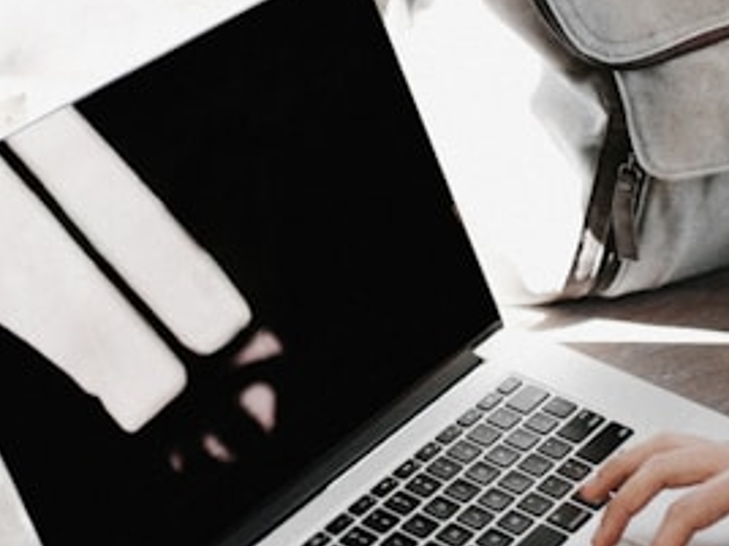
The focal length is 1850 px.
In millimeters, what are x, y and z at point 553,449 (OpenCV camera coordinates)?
(104, 98, 1017)

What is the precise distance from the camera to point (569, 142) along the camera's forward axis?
3.67 ft

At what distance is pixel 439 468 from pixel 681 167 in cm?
24

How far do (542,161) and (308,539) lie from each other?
32 centimetres

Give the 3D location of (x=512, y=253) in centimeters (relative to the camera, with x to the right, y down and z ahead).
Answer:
(9, -1, 117)

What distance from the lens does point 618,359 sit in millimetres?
1117

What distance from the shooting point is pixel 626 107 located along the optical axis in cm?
108

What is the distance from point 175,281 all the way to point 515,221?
0.92ft

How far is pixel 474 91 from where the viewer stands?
1177 millimetres

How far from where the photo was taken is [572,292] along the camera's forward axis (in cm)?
115

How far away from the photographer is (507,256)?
118 centimetres

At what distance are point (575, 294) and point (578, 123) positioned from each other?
0.37 feet

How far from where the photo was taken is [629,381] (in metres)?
1.08

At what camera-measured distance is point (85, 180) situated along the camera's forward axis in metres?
0.94

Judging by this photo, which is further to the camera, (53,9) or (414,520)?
(53,9)

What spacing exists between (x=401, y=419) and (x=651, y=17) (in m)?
0.28

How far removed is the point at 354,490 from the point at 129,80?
244 mm

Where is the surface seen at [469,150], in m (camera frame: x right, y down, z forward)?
(0.07, -0.08, 1.19)

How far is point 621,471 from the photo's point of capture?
0.96 meters

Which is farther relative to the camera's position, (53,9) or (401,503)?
(53,9)
